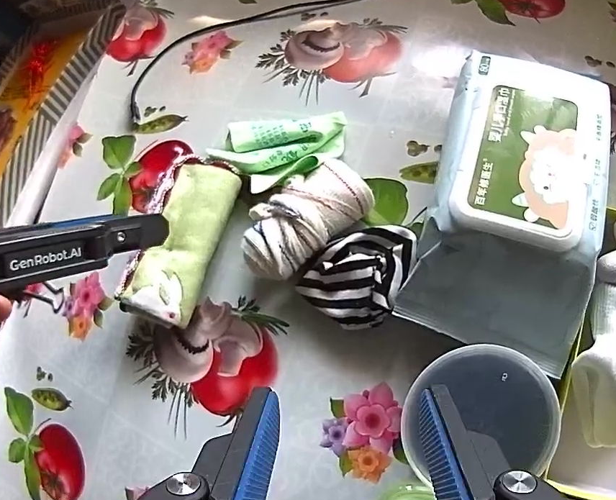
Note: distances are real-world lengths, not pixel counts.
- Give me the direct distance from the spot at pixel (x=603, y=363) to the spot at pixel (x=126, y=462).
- Around 30.6 centimeters
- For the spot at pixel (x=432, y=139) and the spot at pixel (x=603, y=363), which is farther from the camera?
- The spot at pixel (x=432, y=139)
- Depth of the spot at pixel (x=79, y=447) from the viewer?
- Around 29.1 centimeters
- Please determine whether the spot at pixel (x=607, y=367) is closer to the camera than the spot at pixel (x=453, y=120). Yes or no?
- Yes
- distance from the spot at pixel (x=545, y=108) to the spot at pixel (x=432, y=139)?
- Around 9.4 centimeters
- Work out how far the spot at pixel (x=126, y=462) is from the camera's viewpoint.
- Around 27.5 centimeters
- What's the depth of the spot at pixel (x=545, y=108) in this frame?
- Around 20.0 centimeters
